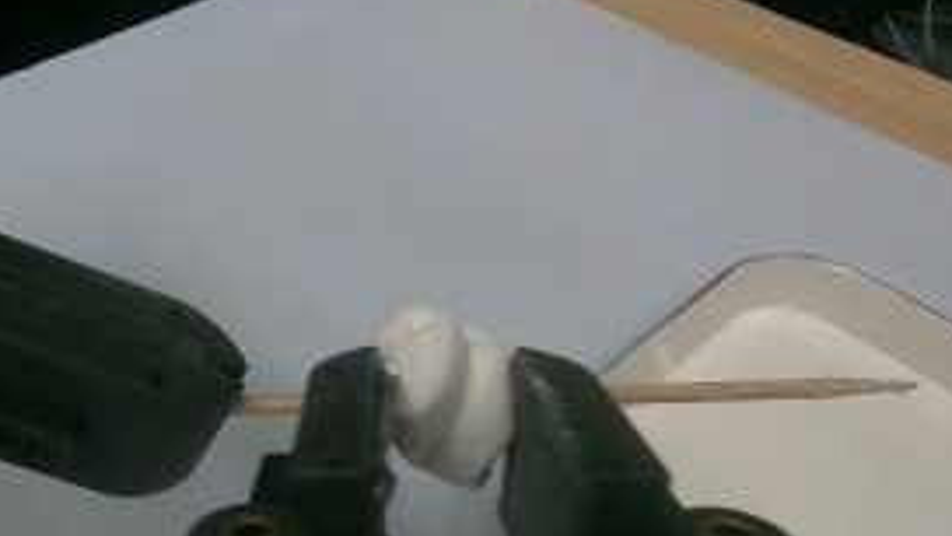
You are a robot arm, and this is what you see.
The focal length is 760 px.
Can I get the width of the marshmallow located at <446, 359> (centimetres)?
1.4
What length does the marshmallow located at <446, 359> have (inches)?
0.8
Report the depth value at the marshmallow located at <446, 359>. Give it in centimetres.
9.3
